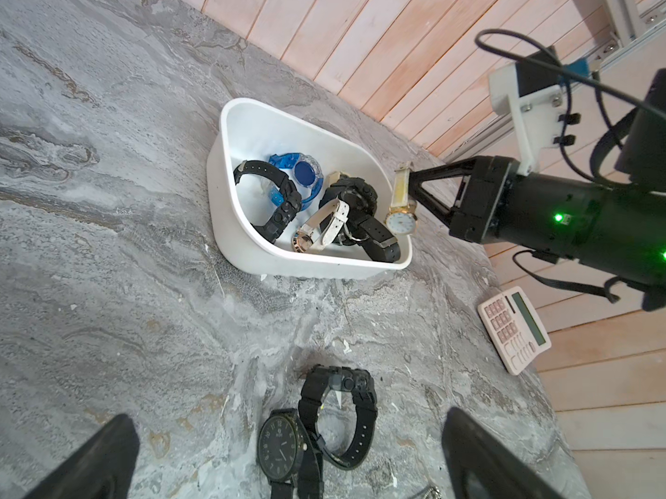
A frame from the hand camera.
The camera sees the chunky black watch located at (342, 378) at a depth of 10.1 in.
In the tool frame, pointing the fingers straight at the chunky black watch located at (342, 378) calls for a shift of 1.7 in to the right and 4.6 in down.
